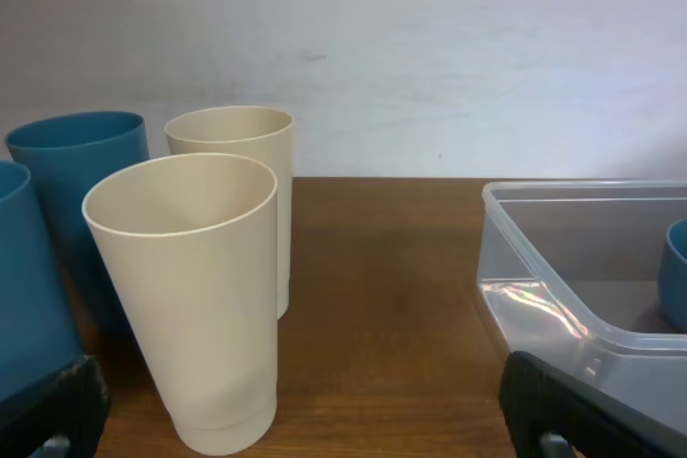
Does the TCP fall short of the blue bowl at pixel x=686, y=265 after 30 cm along its heading?
No

sideways offset the blue bowl at pixel x=686, y=265 vs gripper
(in cm) Reply in plain English.
Probably 26.5 cm right.

Say whether the container at pixel x=574, y=235 is left of the gripper.
No

Give the along-axis distance from the fingertip plane to the container at pixel x=574, y=235. (in cm) Reply in plain English.
About 26.4 cm along the axis.

